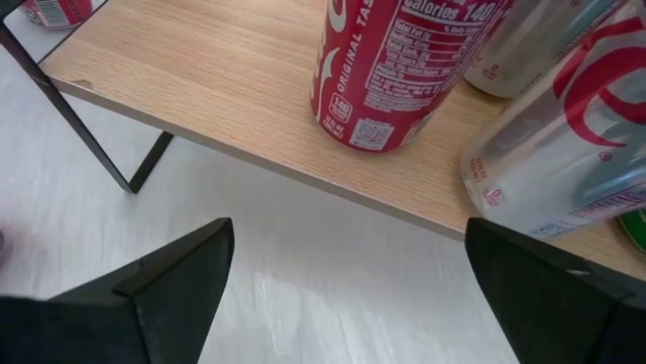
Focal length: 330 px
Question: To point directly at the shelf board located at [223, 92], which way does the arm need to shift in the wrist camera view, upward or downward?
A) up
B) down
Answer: A) up

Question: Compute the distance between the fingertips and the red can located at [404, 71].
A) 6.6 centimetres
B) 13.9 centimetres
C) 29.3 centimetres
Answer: A) 6.6 centimetres

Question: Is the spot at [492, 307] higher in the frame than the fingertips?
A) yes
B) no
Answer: B) no

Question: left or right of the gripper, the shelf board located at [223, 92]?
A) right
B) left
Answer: B) left

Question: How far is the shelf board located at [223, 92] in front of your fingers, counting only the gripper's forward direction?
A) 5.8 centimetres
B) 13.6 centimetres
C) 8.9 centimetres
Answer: C) 8.9 centimetres

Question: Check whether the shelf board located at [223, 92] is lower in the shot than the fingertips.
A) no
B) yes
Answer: A) no

